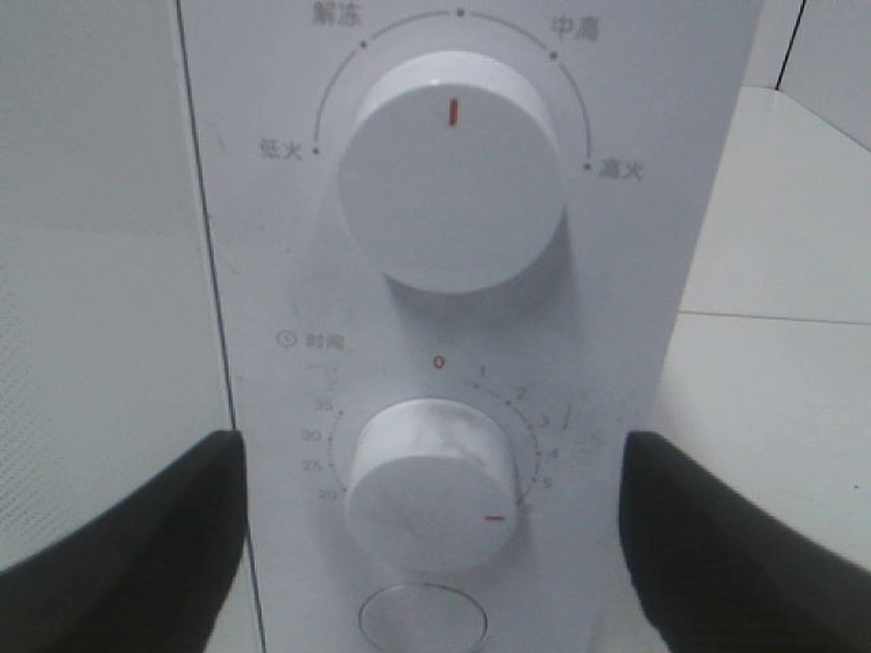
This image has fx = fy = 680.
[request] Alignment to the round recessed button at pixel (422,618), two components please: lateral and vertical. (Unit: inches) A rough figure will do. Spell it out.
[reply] Left: zero inches, then down: three inches.
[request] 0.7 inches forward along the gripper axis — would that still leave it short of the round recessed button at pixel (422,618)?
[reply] Yes.
